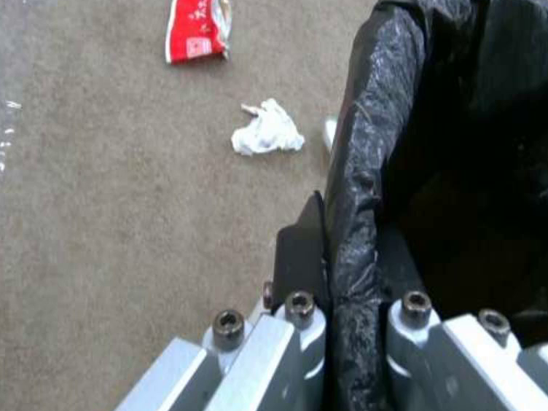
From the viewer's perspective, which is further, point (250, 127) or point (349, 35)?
point (349, 35)

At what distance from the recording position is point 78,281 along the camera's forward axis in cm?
39.0

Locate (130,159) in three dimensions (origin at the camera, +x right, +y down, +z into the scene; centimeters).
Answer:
(-18.4, -4.4, 47.6)

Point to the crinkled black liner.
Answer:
[420, 143]

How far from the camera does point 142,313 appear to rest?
1.295 ft

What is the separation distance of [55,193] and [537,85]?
460 millimetres

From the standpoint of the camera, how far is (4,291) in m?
0.36

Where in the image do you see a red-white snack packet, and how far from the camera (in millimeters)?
(197,22), 596 millimeters

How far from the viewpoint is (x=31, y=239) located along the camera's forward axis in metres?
0.40

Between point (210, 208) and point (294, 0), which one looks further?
point (294, 0)

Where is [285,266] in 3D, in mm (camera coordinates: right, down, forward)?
(3, 13, 102)

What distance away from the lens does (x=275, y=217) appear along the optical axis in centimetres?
50.6

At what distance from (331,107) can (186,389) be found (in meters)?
0.62

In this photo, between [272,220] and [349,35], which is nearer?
[272,220]

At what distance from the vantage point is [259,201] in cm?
51.0

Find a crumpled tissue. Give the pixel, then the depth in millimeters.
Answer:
(267, 129), 554 millimeters

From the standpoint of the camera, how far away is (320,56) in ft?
2.36

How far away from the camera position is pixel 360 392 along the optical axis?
0.08 metres

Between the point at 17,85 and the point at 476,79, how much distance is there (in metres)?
0.53

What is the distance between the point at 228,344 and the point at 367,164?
0.05 m
